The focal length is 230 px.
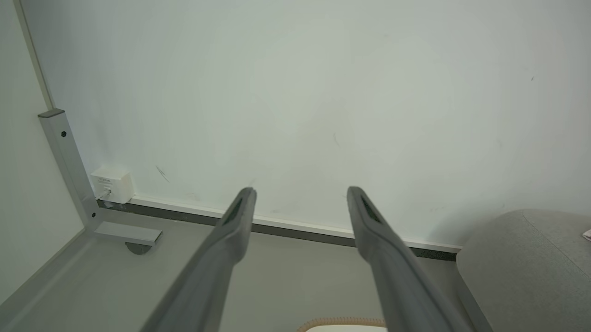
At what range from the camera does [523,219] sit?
1.631 ft

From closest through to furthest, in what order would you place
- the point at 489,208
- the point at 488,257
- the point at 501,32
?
the point at 501,32 < the point at 488,257 < the point at 489,208

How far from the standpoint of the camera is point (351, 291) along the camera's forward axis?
634 mm

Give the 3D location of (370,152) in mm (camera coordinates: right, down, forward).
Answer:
(201, -64, 593)

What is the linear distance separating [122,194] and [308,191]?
1.814ft

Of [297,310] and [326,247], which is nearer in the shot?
[297,310]

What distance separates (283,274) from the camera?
64.8 cm

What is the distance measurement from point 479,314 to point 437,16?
0.697 metres

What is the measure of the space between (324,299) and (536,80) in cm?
74.2

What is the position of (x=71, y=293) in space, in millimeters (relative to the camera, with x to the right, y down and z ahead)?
(-531, 280, 497)

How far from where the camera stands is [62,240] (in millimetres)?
499

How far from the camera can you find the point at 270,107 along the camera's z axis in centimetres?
54.4

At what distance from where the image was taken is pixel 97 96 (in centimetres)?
54.5

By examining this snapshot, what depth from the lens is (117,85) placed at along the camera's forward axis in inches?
20.89

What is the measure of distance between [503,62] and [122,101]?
2.960 feet

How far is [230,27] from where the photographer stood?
462 millimetres

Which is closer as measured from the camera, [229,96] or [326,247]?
[229,96]

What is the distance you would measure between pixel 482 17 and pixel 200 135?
687 mm

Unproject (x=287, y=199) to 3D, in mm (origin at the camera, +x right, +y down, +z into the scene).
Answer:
(-23, 73, 687)

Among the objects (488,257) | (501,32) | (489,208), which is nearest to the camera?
(501,32)

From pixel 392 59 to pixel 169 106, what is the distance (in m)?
0.536

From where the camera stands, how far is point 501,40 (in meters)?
0.445

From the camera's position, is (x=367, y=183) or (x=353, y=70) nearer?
(x=353, y=70)
